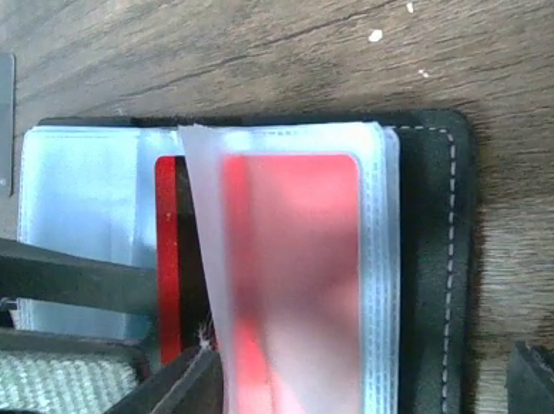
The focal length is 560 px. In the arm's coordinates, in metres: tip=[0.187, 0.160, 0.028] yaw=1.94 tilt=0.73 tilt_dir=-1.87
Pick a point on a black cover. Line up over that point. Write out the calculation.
Black cover: pixel (437, 145)
Spot straight below the gripper: (391, 367)
Offset right in the image: about 0.005 m
Offset up in the image: about 0.041 m
Image right, in the arm's axes = (cos(yaw), sin(yaw)) = (cos(1.94), sin(1.94)) = (-0.361, 0.933)
Image up, in the arm's axes = (-sin(yaw), cos(yaw)) = (-0.933, -0.361)
Move = offset right * image right + offset up * image up = 0.005 * (-0.361, 0.933) + 0.041 * (-0.933, -0.361) = (-0.040, -0.010) m
Target = tip + move = (0.187, 0.160) + (-0.040, -0.010) = (0.147, 0.150) m
Distance to move = sqrt((-0.040)^2 + (-0.010)^2) = 0.041 m
Lined up to begin with (within 0.02 m)? 0.041 >= 0.02, so no
